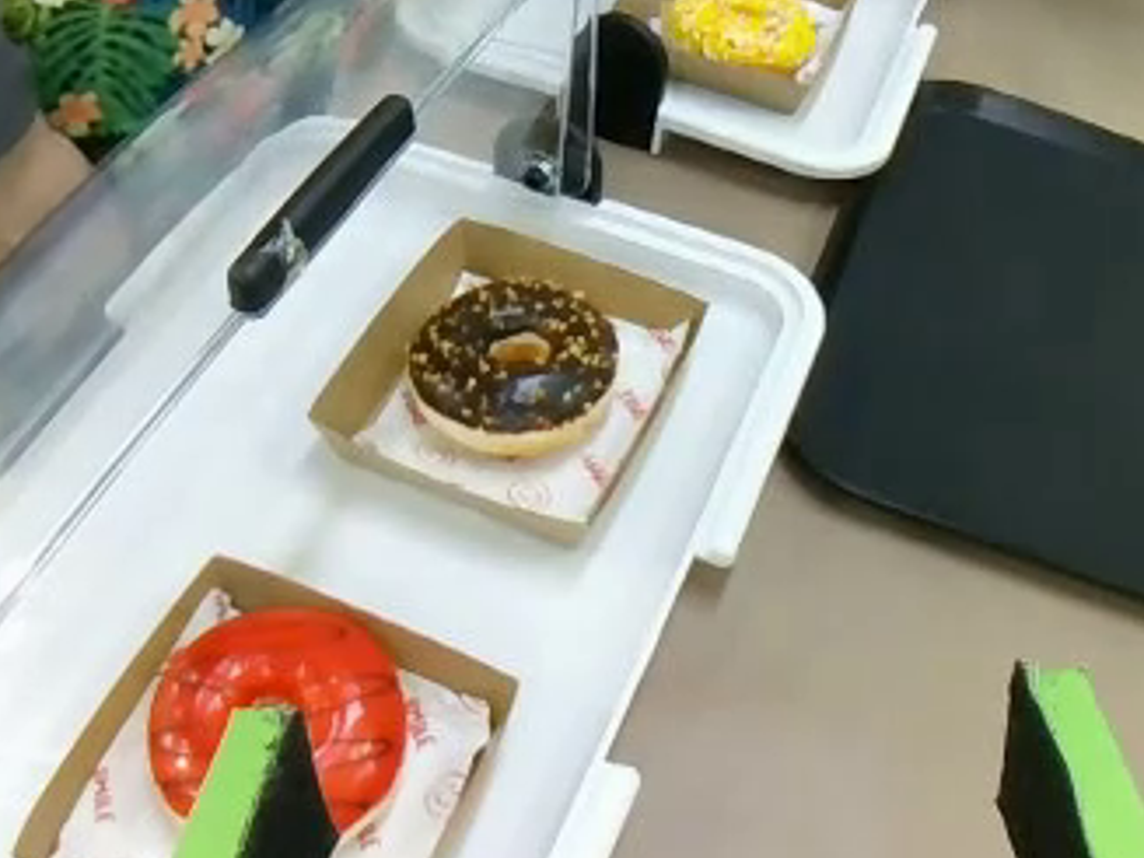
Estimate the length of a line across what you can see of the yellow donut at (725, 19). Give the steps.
Actual size ≈ 8.9 cm
Edge pixels: (666, 8), (811, 30)
Size in pixels = sqrt((811 - 666)^2 + (30 - 8)^2) = 147 px
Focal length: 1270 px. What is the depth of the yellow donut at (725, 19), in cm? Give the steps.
Distance = focal length * actual size / size in pixels = 1270 * 8.9 / 147 = 76.9 cm
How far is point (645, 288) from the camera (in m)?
0.596
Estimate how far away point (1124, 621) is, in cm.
51.8
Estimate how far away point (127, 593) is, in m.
0.486
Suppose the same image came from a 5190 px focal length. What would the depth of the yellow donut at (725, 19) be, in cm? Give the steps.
Distance = focal length * actual size / size in pixels = 5190 * 8.9 / 147 = 314.2 cm
